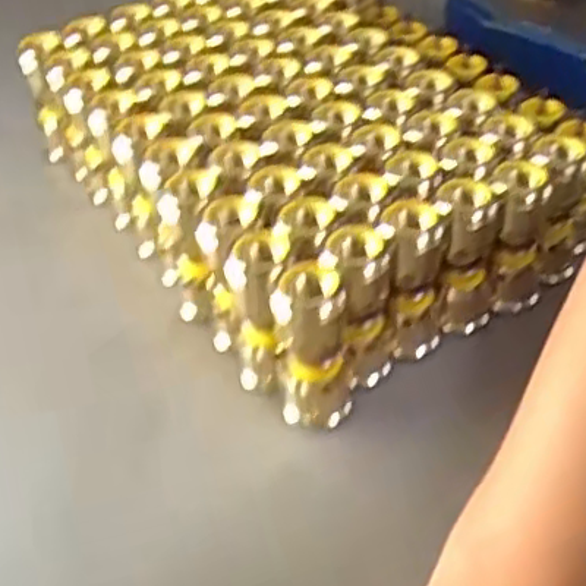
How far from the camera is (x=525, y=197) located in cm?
40.6

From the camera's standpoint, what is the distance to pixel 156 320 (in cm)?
46.9

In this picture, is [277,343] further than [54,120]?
No

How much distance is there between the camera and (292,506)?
37.5 cm

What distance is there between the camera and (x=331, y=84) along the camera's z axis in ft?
1.591

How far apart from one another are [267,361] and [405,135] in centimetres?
14.1

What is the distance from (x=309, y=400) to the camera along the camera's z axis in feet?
1.286

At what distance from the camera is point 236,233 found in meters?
0.394

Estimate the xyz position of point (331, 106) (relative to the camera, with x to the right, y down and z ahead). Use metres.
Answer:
(0.021, -0.102, 0.466)

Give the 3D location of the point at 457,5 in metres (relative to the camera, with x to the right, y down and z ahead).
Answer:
(0.121, -0.212, 0.622)

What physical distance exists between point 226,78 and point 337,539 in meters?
0.271

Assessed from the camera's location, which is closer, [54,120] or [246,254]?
[246,254]

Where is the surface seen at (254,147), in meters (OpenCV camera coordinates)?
(-0.020, -0.076, 0.445)

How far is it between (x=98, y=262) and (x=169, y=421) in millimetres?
127

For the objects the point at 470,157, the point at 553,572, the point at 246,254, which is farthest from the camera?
the point at 470,157

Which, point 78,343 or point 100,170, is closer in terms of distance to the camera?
point 78,343

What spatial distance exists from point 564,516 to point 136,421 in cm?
22.6

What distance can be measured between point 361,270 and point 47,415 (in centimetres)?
17.9

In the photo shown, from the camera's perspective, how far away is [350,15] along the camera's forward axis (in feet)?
1.818

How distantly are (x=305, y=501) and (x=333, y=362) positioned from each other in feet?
0.203

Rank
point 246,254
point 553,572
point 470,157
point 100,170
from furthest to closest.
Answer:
point 100,170 → point 470,157 → point 246,254 → point 553,572

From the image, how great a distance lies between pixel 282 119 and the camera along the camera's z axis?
1.516 ft

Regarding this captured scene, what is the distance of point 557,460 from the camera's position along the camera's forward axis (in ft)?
0.917
